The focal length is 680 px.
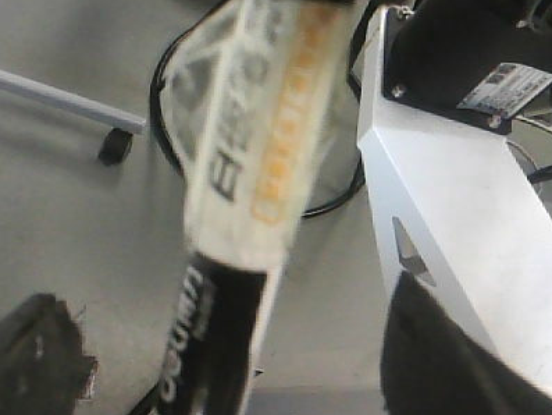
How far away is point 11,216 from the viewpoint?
1.12 metres

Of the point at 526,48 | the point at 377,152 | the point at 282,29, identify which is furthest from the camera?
the point at 377,152

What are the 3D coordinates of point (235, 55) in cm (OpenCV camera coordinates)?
(-0.6, -2.2, 9.6)

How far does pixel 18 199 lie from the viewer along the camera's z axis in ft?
3.73

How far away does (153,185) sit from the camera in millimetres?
1235

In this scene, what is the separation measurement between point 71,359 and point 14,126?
1.18 meters

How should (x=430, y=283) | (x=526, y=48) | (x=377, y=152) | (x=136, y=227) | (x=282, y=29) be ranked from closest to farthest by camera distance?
1. (x=282, y=29)
2. (x=526, y=48)
3. (x=377, y=152)
4. (x=430, y=283)
5. (x=136, y=227)

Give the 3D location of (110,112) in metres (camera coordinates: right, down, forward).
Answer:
(-0.297, -0.171, 1.205)

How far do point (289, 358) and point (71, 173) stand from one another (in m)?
0.50

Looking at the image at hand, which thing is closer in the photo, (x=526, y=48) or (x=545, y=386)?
(x=526, y=48)

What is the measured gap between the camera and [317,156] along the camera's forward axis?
0.329 feet

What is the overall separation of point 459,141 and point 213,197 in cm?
40.1

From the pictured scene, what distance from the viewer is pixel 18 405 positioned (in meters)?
0.10

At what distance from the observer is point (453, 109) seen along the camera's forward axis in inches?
18.64

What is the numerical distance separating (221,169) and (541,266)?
453 millimetres

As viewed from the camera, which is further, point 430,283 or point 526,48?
point 430,283

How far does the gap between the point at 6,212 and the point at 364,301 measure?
65.9 cm

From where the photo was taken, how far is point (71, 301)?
1087 millimetres

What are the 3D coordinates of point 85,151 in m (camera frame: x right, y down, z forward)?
(-0.346, -0.102, 1.217)

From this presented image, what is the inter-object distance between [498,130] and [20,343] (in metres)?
0.44

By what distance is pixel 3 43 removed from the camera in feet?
4.18

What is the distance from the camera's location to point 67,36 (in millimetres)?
1331

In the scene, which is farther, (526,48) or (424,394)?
(526,48)
